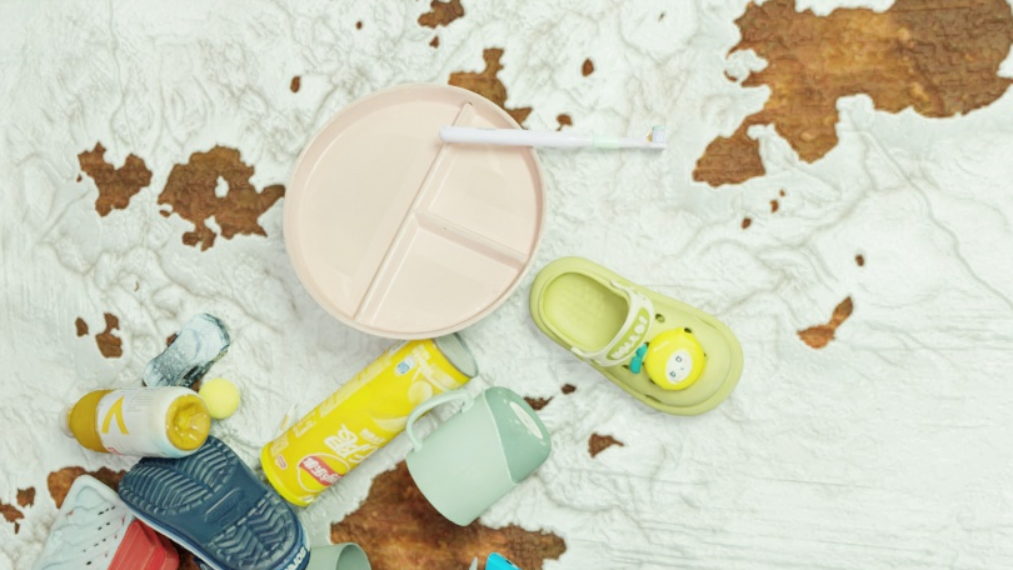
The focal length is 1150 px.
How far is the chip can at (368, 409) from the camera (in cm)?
105.0
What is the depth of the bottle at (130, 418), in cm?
113.5
